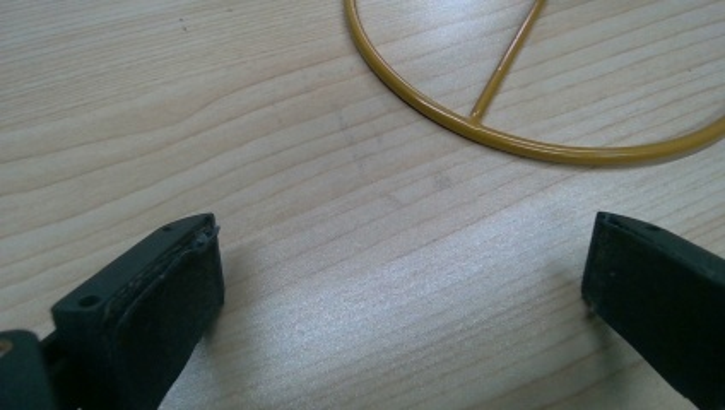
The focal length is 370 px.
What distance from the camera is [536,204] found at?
4.49 inches

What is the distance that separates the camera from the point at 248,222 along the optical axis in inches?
4.47

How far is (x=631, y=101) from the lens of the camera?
0.424 feet

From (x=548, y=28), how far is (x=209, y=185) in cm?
14.0

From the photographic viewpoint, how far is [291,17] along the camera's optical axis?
0.150 metres

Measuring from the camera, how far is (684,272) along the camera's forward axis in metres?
0.064

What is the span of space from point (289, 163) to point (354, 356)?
0.063 m

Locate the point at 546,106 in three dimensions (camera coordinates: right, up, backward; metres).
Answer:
(0.064, 0.034, -0.129)

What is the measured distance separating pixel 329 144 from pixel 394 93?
31 millimetres

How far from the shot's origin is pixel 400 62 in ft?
0.455

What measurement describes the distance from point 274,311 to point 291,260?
0.015 meters

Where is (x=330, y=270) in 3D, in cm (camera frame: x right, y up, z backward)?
(-0.9, -1.9, -10.7)

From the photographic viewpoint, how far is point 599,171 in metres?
0.118

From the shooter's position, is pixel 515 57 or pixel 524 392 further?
pixel 515 57

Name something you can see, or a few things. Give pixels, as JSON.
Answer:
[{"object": "round base ring", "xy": [515, 140]}]

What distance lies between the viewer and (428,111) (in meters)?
0.126

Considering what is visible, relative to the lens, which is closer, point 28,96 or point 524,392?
point 524,392
